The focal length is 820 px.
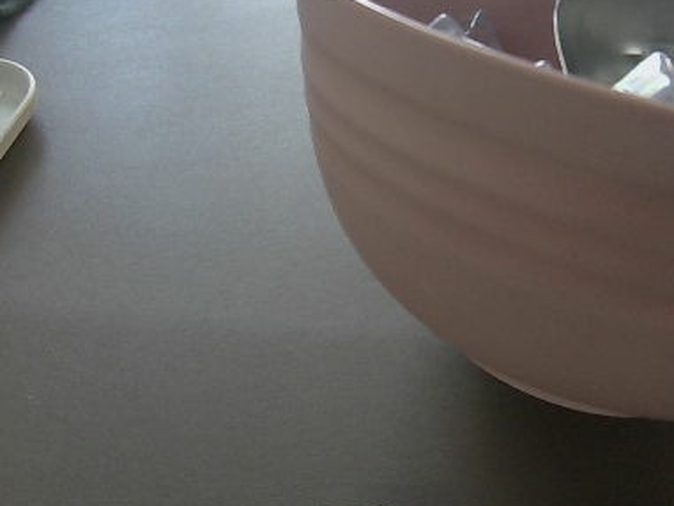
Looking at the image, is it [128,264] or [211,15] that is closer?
[128,264]

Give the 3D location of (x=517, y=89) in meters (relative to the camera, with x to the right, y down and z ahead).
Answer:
(0.030, -0.027, 0.136)

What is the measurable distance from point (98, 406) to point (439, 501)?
110mm

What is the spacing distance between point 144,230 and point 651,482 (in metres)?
0.200

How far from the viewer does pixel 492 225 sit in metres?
0.157

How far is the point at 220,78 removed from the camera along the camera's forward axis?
0.395 meters

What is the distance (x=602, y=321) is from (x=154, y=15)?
352mm

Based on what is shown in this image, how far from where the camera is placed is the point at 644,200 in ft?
0.444

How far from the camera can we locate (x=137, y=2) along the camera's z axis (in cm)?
45.4

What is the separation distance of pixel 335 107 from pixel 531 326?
0.204 ft

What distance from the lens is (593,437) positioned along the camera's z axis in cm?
24.3

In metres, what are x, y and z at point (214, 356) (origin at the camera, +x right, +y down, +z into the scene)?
(-0.040, 0.034, 0.273)

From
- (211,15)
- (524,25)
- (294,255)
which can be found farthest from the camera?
(211,15)

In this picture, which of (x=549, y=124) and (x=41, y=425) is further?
(x=41, y=425)

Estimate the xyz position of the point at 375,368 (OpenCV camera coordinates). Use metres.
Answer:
(0.013, 0.037, 0.265)

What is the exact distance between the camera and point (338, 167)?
0.188 metres

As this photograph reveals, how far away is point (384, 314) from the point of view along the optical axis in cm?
28.2

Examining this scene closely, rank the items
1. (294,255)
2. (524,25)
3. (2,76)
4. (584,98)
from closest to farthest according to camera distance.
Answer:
1. (584,98)
2. (524,25)
3. (294,255)
4. (2,76)

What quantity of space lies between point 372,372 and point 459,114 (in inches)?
5.30

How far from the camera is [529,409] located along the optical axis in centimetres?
25.1

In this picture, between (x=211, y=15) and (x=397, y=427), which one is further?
(x=211, y=15)

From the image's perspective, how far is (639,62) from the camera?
0.242 metres

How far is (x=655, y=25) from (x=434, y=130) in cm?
13.5
